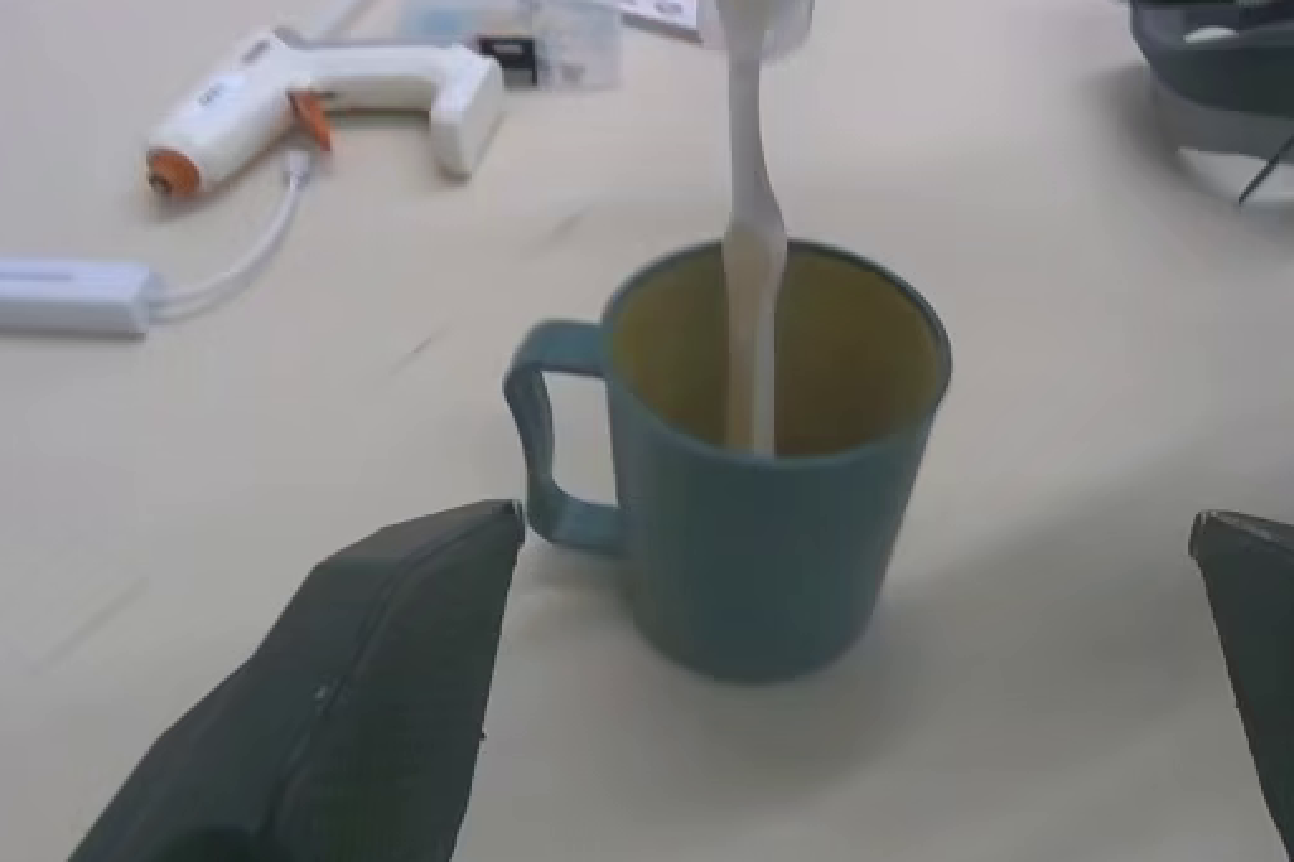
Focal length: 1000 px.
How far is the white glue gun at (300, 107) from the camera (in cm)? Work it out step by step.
Actual span: about 12.9 cm
Endpoints: (169, 116), (504, 94)
Span in pixels = sqrt((504 - 169)^2 + (116 - 94)^2) = 336 px
Distance = focal length * actual span / span in pixels = 1000 * 12.9 / 336 = 38.4 cm
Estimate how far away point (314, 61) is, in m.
0.419
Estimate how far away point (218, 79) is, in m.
0.407
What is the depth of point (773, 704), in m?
0.259
